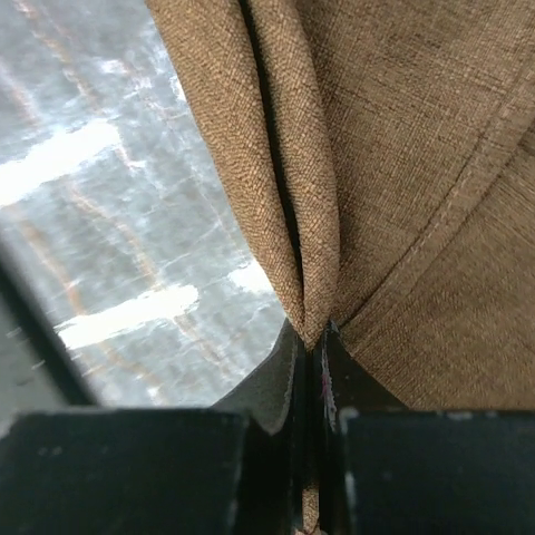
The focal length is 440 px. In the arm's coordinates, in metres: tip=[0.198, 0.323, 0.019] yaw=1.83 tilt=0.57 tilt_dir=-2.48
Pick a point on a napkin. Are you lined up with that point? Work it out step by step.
Napkin: pixel (298, 223)
Going straight down, the gripper lands at: (317, 319)
Gap right in the picture ≈ 0.002 m
Gap up in the picture ≈ 0.042 m
Picture right, in the arm's axes = (cos(yaw), sin(yaw)) = (cos(1.83), sin(1.83)) = (-0.256, 0.967)
Picture up, in the arm's axes = (-sin(yaw), cos(yaw)) = (-0.967, -0.256)
Move = gap right × picture right + gap up × picture up = 0.002 × (-0.256, 0.967) + 0.042 × (-0.967, -0.256) = (-0.041, -0.009) m
Goal = tip + move = (0.198, 0.323) + (-0.041, -0.009) = (0.157, 0.314) m
Distance to move = √((-0.041)² + (-0.009)²) = 0.042 m
Lined up (within 0.02 m)? 0.042 ≥ 0.02, so no
